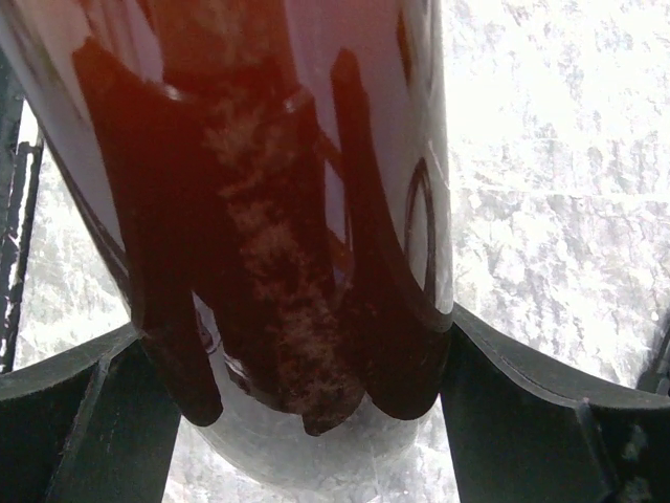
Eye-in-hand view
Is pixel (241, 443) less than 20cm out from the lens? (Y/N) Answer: Y
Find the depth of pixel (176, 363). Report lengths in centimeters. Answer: 8.2cm or so.
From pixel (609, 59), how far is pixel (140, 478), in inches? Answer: Somewhere around 12.7in.
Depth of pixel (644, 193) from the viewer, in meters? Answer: Around 0.268m.
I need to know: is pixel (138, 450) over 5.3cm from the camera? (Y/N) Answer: Y
